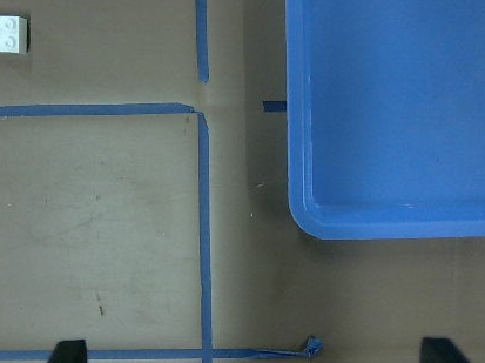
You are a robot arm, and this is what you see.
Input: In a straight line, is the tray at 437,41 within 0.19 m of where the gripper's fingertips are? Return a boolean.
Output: false
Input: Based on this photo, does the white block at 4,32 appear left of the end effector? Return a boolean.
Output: true
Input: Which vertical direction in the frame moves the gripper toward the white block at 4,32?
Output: up
